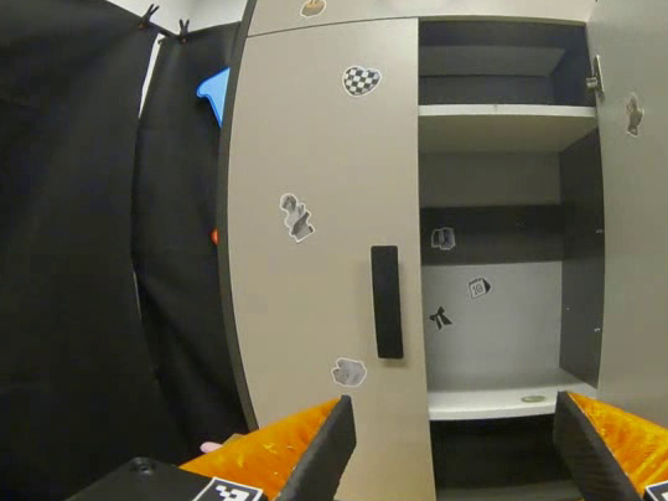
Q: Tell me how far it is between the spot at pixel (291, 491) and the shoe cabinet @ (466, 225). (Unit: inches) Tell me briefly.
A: The distance from the spot at pixel (291, 491) to the shoe cabinet @ (466, 225) is 25.9 in.
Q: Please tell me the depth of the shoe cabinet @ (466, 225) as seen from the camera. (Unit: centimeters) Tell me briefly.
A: From the lens, the shoe cabinet @ (466, 225) is about 68.1 cm away.
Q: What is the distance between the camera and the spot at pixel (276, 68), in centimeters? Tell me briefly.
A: From where the picture was taken, the spot at pixel (276, 68) is about 48.1 cm away.
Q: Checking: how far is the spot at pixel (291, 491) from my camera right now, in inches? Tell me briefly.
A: The distance from the camera to the spot at pixel (291, 491) is 3.5 in.
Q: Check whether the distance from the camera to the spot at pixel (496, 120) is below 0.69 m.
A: Yes
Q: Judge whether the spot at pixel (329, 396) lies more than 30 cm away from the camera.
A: Yes
